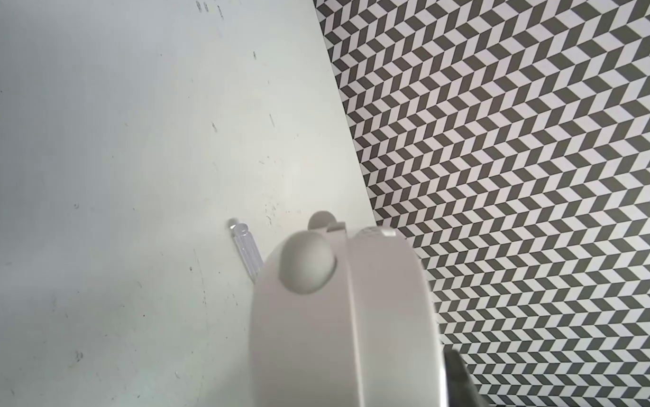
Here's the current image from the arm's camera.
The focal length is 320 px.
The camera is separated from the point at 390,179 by 27 inches.
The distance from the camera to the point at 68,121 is 9 inches.
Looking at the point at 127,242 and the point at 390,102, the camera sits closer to the point at 127,242.
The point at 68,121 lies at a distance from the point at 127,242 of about 4 inches.
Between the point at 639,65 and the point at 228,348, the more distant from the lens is the point at 639,65.
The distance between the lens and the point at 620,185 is 20 inches.
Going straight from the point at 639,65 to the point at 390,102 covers 14 inches.
